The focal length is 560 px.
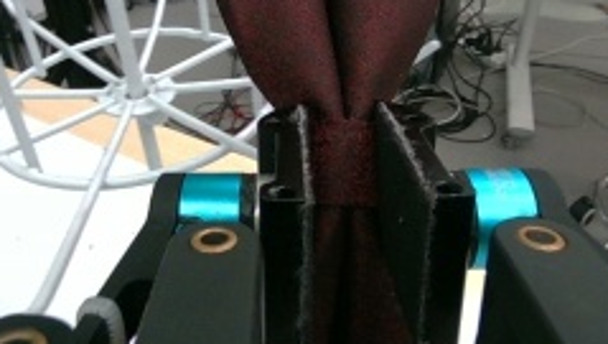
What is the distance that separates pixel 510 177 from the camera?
0.085 metres

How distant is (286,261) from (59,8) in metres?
1.479

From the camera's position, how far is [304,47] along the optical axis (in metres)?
0.110

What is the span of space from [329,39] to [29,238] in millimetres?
378

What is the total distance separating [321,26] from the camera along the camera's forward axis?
4.42 inches

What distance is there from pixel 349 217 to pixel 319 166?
0.45 inches

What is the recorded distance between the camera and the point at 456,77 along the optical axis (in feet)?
5.997

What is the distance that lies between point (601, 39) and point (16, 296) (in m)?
2.183

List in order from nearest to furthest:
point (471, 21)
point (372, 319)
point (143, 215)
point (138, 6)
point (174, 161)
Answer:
point (372, 319) < point (143, 215) < point (174, 161) < point (471, 21) < point (138, 6)

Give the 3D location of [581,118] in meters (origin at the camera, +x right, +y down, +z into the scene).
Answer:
(0.813, -0.159, 1.642)

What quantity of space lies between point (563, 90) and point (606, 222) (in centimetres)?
71.2

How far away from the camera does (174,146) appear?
51.9cm

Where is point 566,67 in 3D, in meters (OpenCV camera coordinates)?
(0.888, -0.356, 1.885)

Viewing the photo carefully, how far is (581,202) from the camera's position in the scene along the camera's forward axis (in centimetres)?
129.7

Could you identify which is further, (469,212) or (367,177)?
(367,177)

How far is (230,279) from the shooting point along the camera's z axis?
2.46 inches

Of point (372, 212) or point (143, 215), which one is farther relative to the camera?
point (143, 215)

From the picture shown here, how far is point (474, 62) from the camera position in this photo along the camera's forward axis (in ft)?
6.250

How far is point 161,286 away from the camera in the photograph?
0.061 m

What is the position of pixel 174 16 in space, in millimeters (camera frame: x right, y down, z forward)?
(-550, -657, 2278)

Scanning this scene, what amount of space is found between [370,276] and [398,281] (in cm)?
1.0

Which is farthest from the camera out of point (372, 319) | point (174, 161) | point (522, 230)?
point (174, 161)

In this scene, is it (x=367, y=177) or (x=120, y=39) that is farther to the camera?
(x=120, y=39)
